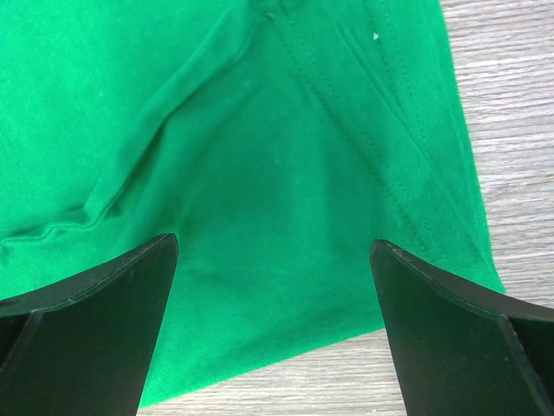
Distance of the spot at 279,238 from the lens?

From the lens, the spot at 279,238 is about 0.159 m away.

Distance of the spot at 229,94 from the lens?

From the lens, the spot at 229,94 is about 0.145 m away.

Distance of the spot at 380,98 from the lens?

From the lens, the spot at 380,98 is about 0.142 m away.

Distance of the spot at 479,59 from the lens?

From the lens, the spot at 479,59 is about 0.137 m away.

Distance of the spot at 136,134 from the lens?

From the lens, the spot at 136,134 is about 0.151 m away.

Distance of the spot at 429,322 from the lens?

From the lens, the spot at 429,322 is about 0.093 m away.

